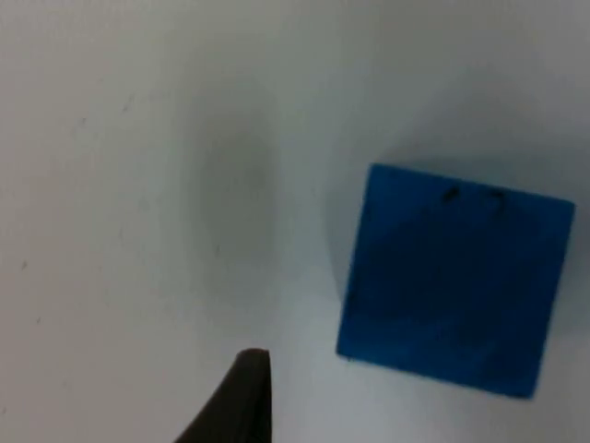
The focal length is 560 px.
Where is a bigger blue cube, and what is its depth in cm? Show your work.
Location: (456, 280)
Edges: (353, 261), (553, 301)
Span in pixels = √((553 - 353)² + (301 - 261)²) = 204 px
Actual span ≈ 4.5 cm
Depth = focal length × actual span / span in pixels = 560 × 4.5 / 204 = 12.4 cm
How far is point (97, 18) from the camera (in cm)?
18.4
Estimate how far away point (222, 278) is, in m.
0.186
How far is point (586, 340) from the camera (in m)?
0.174
